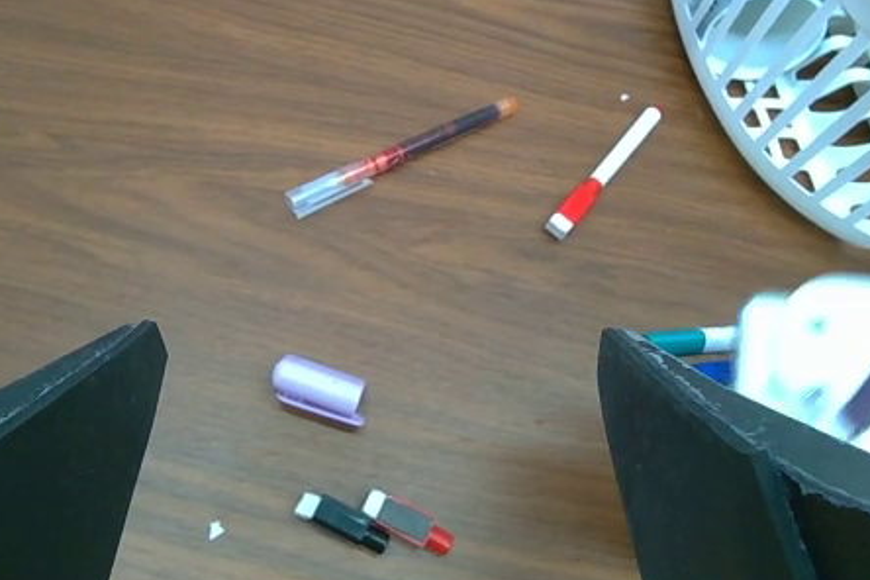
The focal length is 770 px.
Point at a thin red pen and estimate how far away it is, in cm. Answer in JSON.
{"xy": [404, 155], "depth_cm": 40.7}
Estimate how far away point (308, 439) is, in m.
0.339
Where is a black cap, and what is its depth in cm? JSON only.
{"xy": [339, 520], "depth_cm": 31.6}
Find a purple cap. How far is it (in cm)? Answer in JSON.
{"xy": [318, 388], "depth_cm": 33.0}
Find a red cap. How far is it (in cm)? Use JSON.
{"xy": [573, 210], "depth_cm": 40.2}
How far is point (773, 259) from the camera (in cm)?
42.2
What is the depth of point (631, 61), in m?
0.470
